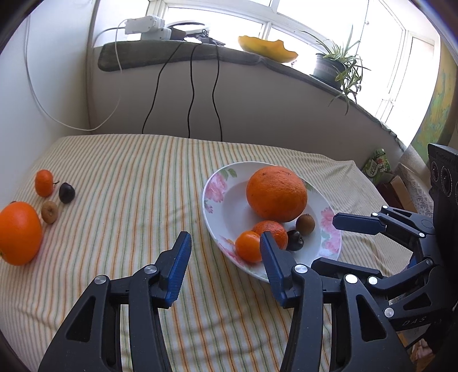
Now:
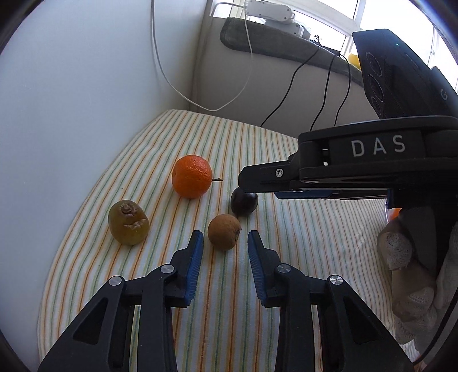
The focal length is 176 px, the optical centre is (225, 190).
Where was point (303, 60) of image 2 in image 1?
[165, 60]
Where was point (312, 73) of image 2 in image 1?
[175, 69]
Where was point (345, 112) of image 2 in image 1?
[222, 93]
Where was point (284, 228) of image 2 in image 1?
[88, 207]
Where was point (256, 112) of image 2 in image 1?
[134, 120]
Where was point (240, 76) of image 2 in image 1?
[116, 92]
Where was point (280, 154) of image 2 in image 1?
[118, 152]
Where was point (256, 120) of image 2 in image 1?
[135, 127]
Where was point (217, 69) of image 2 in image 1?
[100, 91]
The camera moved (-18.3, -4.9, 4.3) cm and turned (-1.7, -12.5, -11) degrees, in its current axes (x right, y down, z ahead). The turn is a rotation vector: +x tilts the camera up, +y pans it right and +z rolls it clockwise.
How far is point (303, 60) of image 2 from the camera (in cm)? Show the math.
Same point in image 1: (165, 60)
Lens distortion: too large to triangulate
Depth by eye ≈ 28.4 cm
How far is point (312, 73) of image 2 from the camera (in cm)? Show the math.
Same point in image 1: (175, 69)
Lens distortion: too large to triangulate
Depth by eye ≈ 29.8 cm
